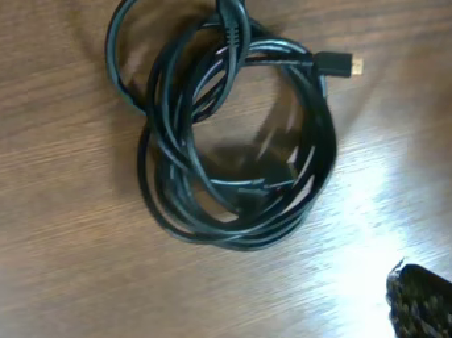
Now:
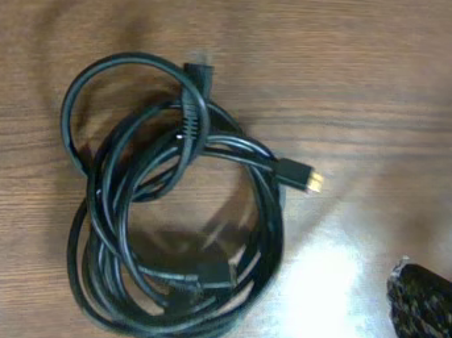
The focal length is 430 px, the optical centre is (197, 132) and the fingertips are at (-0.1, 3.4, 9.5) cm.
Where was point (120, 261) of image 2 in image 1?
[192, 178]
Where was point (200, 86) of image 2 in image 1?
out of view
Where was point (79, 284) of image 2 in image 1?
[158, 209]
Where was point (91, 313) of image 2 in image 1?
[174, 231]
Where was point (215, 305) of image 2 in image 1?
[283, 203]
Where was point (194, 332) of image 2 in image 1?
[269, 230]
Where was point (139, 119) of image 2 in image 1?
[179, 43]
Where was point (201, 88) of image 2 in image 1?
out of view
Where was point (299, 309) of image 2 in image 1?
[355, 197]
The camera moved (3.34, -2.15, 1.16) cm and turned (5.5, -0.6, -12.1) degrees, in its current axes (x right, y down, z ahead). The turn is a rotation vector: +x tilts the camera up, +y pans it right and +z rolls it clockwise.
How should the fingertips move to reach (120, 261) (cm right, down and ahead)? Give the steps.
In image 1: (192, 178)
Lens distortion: small
Without the rotation = (192, 178) rotated by (-5.5, 0.6, 12.1) degrees = (182, 218)
Shift in x = 182 - 120 = 62 px
Pixels from centre = 182 - 197 = -15 px
Depth = (focal length * move right - pixels from centre * move ahead) / shift = (430 * 3.34 - (-15) * 1.16) / 62 = (1436.2 - (-17.4)) / 62 = 1453.6 / 62 = 23.4 cm
Right of the camera = (x - centre x) * depth / focal length = (120 - 197) * 23.4 / 430 = -4.2 cm
Down from the camera = (y - centre y) * depth / focal length = (261 - 132) * 23.4 / 430 = 7.0 cm
From the fingertips = (right, down, depth) - fingertips = (-4.2, 7.0, 23.4) - (-0.1, 3.4, 9.5) = (-4.1, 3.6, 13.9) cm
Would the fingertips close on that exact spot? no
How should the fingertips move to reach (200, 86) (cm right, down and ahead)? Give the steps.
In image 1: out of view, so can't triangulate
Estimated depth ~ 21.6 cm
Right of the camera = (x - centre x) * depth / focal length = (200 - 197) * 21.6 / 430 = 0.2 cm
Down from the camera = (y - centre y) * depth / focal length = (86 - 132) * 21.6 / 430 = -2.3 cm
From the fingertips = (right, down, depth) - fingertips = (0.2, -2.3, 21.6) - (-0.1, 3.4, 9.5) = (0.3, -5.7, 12.1) cm
Would the fingertips close on that exact spot? no
